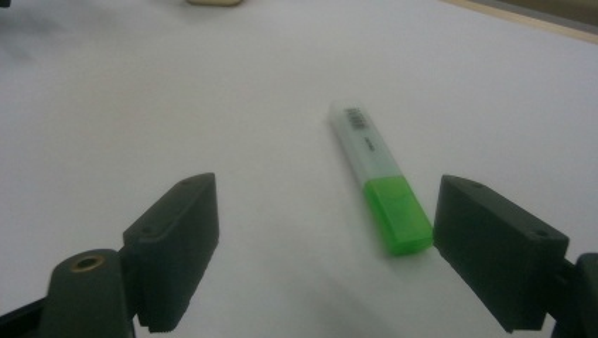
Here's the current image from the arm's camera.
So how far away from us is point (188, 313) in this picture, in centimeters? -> approx. 13.9 centimeters
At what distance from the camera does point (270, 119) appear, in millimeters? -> approx. 232 millimeters
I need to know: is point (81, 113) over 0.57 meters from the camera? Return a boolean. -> false
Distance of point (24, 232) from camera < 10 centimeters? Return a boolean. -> false
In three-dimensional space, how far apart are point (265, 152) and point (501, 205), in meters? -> approx. 0.153 meters
